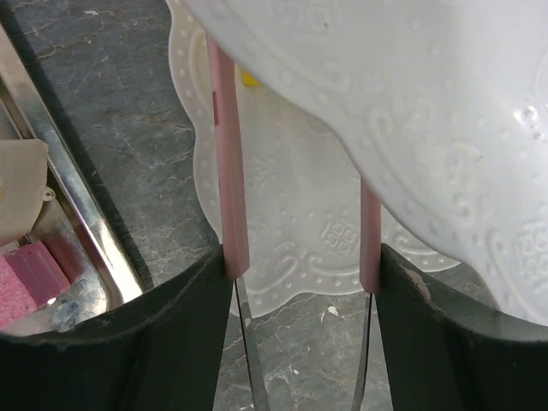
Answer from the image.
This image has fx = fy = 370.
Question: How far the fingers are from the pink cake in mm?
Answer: 118 millimeters

